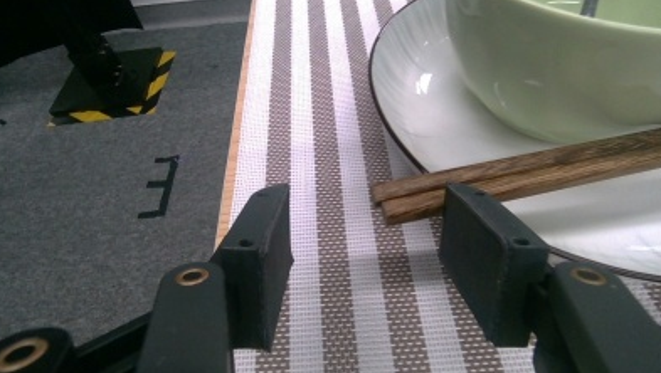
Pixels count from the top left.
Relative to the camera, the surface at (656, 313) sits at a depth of 12.0 cm.
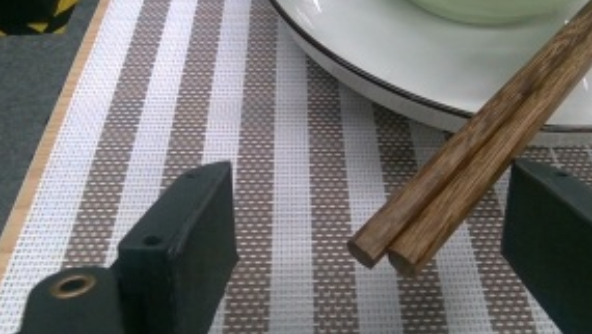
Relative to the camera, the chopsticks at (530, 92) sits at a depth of 9.3 cm.
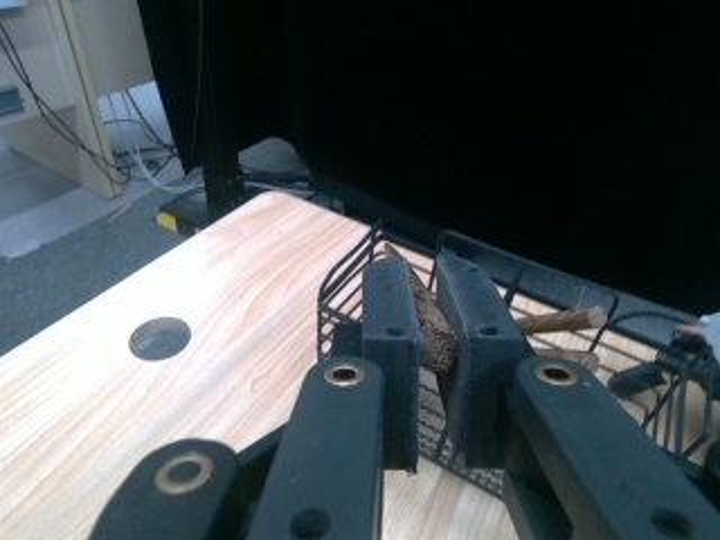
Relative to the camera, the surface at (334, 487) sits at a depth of 5.1 cm.
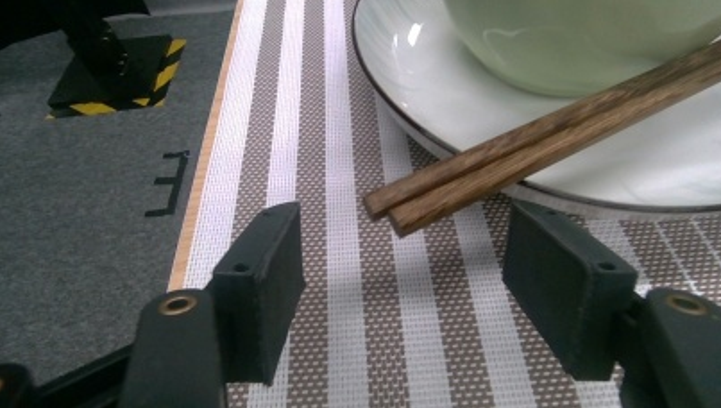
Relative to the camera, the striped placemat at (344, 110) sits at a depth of 17.3 cm.
